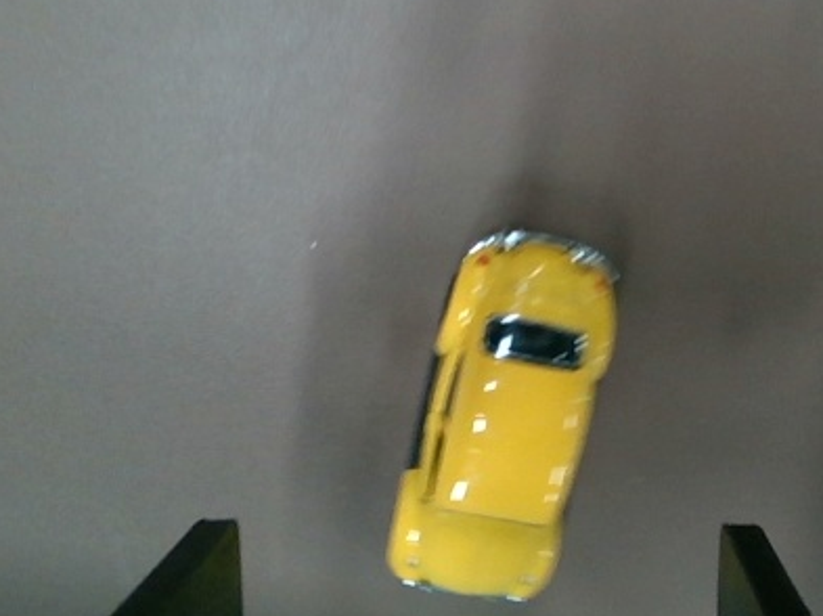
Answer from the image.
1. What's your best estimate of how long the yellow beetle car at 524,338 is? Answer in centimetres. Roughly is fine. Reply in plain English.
The length of the yellow beetle car at 524,338 is about 10 centimetres.
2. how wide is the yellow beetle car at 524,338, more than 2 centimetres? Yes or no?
Yes
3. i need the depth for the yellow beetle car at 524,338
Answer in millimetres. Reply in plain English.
In camera coordinates, the yellow beetle car at 524,338 has a depth of 191 millimetres.
